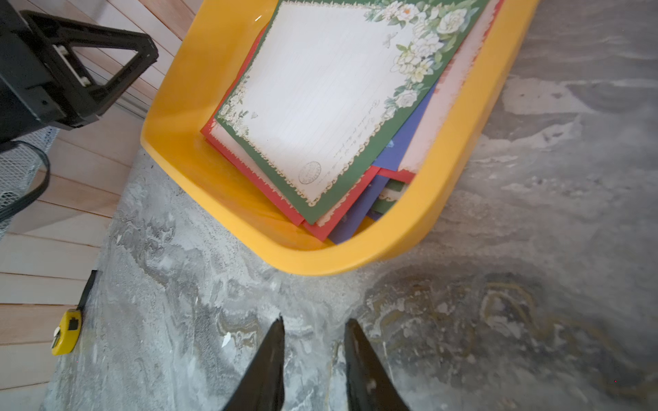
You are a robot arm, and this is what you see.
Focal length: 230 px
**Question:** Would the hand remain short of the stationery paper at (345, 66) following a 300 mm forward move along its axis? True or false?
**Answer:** false

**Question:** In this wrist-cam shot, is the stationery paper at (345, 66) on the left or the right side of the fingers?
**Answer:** right

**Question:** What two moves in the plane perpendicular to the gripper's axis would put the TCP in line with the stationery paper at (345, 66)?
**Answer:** right by 22 mm, up by 97 mm

